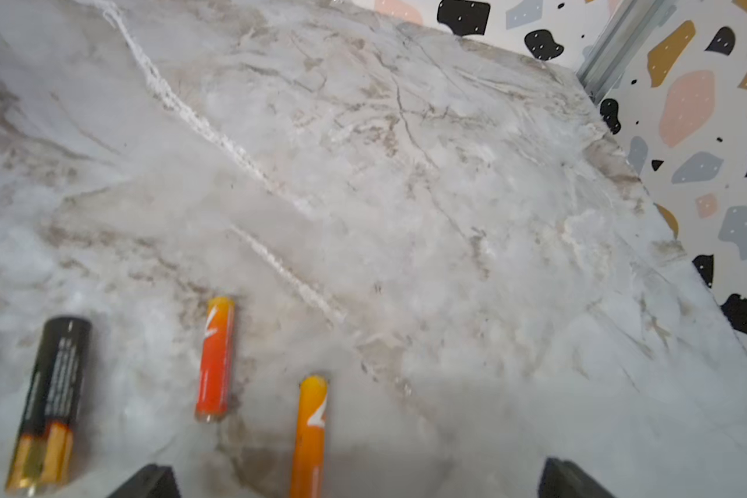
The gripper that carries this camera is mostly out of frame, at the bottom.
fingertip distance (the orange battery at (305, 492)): 4.1 cm
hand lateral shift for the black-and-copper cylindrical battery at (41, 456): 9.1 cm left
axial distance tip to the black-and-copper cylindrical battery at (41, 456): 1.3 cm
